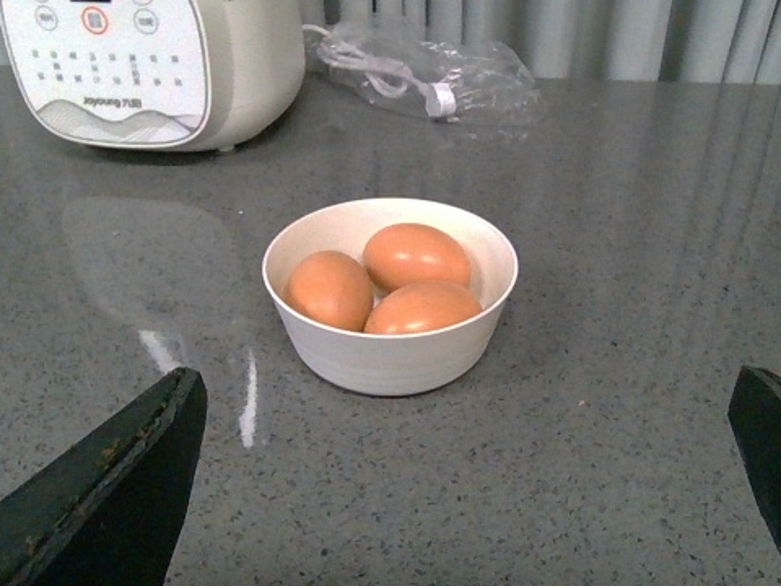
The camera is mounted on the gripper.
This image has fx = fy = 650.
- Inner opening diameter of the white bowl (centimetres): 10.9
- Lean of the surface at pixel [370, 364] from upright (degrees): 16
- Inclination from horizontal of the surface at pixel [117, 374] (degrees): 0
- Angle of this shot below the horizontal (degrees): 35
